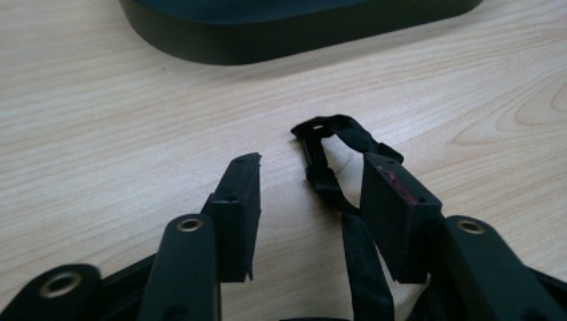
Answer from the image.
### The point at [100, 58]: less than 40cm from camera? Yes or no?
Yes.

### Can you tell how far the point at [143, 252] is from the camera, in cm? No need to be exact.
13cm.

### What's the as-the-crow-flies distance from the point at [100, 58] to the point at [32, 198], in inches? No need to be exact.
4in.

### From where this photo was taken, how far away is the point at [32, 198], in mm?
133mm.

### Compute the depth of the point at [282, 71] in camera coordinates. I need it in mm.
178mm.

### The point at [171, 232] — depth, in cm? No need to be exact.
7cm.

